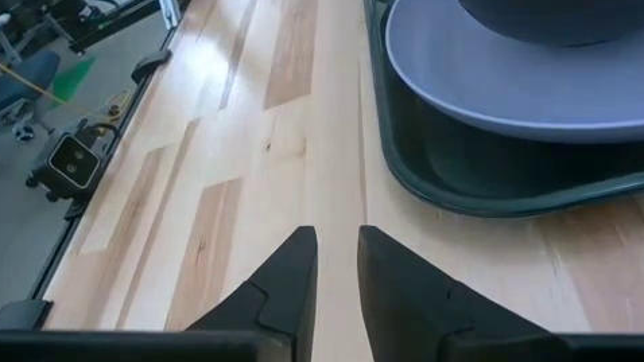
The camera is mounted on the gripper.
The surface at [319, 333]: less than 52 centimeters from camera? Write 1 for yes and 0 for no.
1
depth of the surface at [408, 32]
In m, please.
0.311
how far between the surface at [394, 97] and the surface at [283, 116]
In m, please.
0.106
